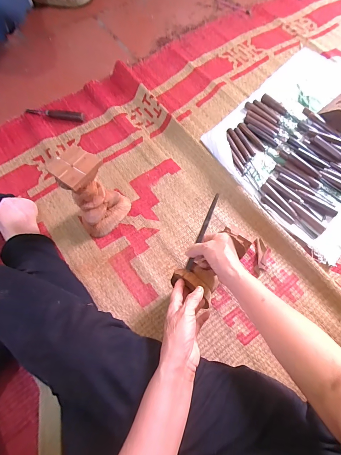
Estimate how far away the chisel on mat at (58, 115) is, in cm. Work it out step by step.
Edge pixels: (25, 110), (84, 118)
Physical size ~ 17.7 cm
Size in the image = sqrt((84 - 25)**2 + (118 - 110)**2) = 60 px
Focal length ~ 260 px
Distance from the camera = focal length * physical size / size in the image = 260 * 17.7 / 60 = 76.7 cm
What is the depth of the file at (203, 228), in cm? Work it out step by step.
Edge pixels: (216, 193), (188, 270)
Physical size ~ 15.9 cm
Size in the image = sqrt((216 - 188)**2 + (270 - 193)**2) = 82 px
Distance from the camera = focal length * physical size / size in the image = 260 * 15.9 / 82 = 50.4 cm
